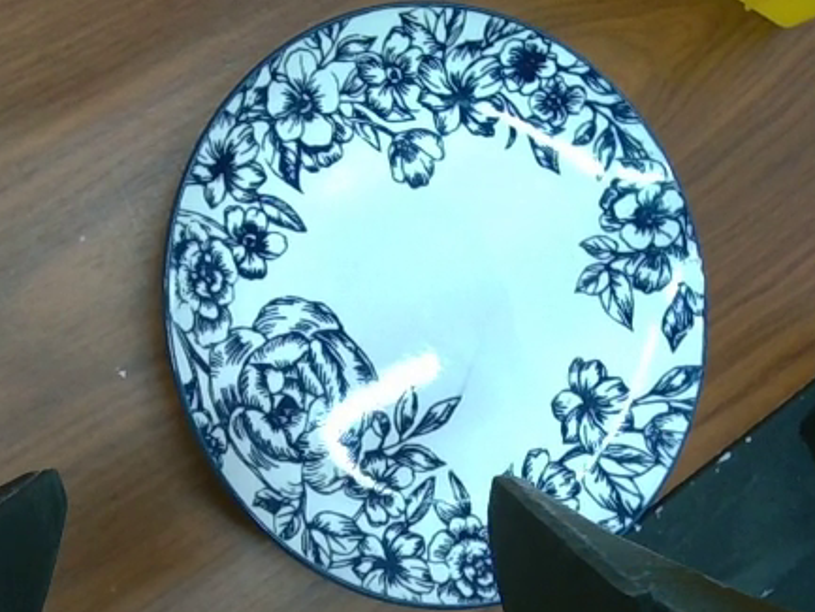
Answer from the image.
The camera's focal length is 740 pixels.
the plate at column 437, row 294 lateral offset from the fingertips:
2.2 inches to the right
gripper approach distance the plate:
5.0 inches
